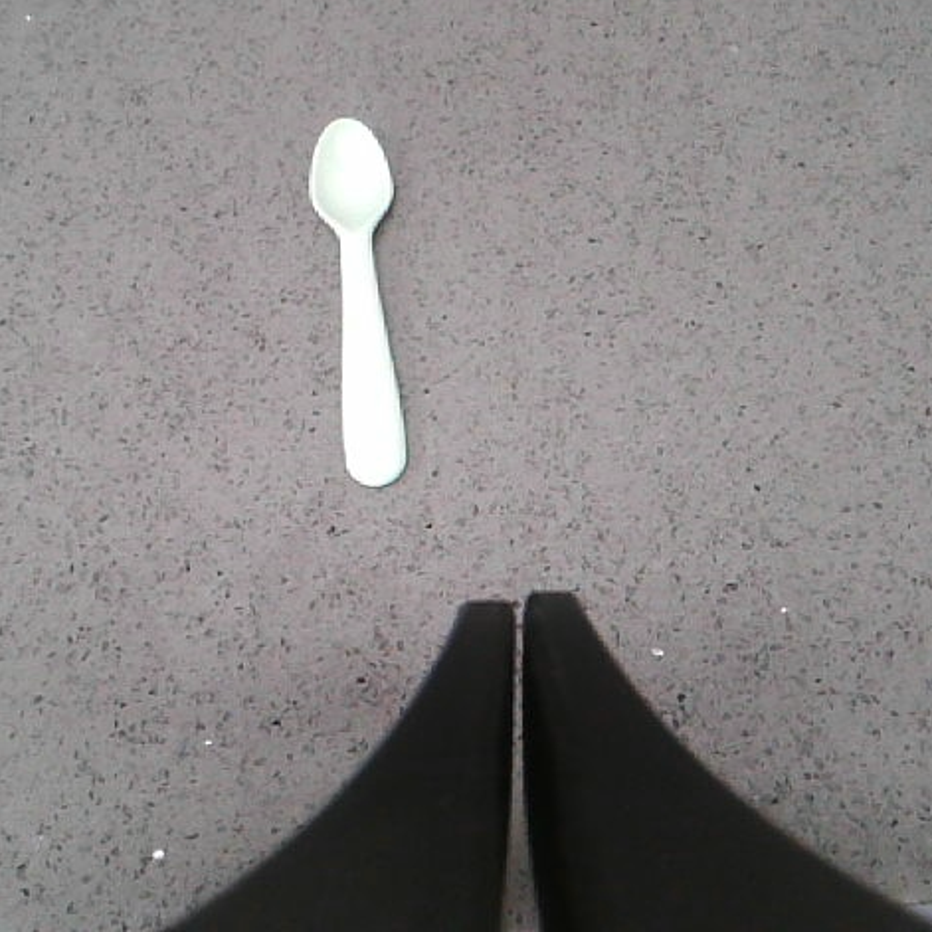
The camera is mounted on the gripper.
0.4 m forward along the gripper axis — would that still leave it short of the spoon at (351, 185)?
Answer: nope
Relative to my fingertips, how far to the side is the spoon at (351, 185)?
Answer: left: 2.3 in
